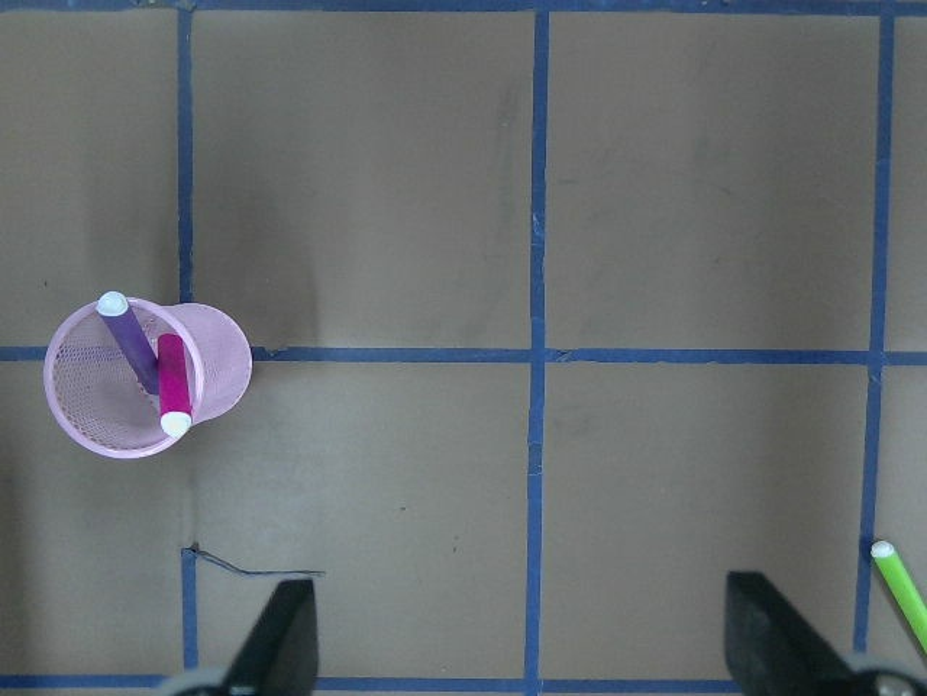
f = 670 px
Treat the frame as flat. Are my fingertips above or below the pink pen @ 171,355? The fingertips appear below the pink pen @ 171,355 in the frame.
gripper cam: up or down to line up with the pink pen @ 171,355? In this camera frame, the fingers aim at the pink pen @ 171,355 once they move up.
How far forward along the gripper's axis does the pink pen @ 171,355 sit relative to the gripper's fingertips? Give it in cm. The along-axis distance from the fingertips to the pink pen @ 171,355 works out to 23.1 centimetres.
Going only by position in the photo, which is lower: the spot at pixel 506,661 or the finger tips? In the photo, the spot at pixel 506,661 appears lower than the finger tips.
